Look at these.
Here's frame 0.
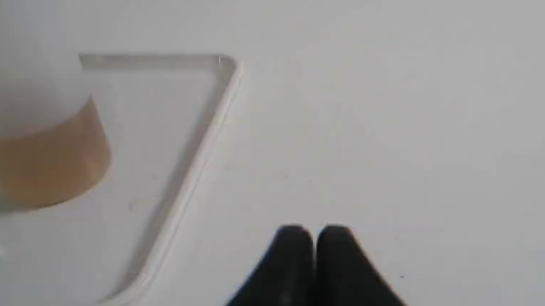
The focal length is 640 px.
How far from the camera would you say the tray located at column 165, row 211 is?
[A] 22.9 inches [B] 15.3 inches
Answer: B
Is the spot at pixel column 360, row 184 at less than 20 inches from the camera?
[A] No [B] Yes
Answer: B
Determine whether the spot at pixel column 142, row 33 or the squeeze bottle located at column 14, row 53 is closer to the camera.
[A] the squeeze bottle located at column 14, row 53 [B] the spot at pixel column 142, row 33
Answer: A
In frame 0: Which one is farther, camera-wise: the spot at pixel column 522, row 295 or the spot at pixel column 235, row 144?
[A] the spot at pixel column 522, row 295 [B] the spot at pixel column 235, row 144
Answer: B
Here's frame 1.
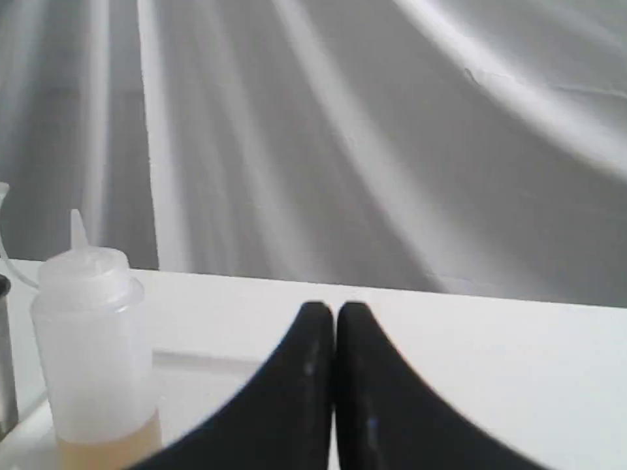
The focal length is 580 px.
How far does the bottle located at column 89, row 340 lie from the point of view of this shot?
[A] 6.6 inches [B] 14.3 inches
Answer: B
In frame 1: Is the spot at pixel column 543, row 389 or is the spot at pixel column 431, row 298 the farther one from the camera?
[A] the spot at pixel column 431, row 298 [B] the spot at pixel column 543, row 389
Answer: A
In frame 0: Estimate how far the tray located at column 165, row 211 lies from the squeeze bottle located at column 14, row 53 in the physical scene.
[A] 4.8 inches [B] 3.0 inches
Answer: A
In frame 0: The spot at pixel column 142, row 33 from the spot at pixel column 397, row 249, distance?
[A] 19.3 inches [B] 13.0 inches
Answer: B
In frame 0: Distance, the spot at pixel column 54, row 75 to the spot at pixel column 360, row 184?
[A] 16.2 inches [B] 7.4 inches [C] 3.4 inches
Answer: B
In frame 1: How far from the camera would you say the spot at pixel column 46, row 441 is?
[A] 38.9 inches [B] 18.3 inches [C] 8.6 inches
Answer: B
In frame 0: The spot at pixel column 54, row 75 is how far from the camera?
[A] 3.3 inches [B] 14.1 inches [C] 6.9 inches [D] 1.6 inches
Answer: B
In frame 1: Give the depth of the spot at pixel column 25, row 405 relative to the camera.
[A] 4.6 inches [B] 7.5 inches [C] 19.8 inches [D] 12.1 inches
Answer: C
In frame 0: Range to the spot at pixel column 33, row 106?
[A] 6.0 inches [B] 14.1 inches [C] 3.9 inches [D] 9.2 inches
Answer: B
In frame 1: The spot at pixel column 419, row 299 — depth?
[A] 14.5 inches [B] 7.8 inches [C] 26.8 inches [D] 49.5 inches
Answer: C
